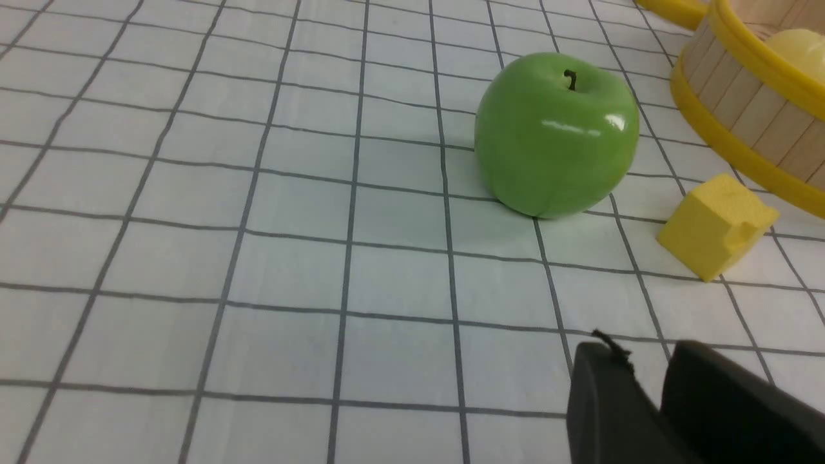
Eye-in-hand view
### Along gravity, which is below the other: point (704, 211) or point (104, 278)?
point (104, 278)

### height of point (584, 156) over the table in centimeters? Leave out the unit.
5.1

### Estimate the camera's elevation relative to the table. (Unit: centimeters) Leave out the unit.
20.4

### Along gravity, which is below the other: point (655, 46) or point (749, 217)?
point (655, 46)

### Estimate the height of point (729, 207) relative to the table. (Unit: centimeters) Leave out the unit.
3.5

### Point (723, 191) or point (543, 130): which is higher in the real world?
point (543, 130)

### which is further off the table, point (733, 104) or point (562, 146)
point (562, 146)

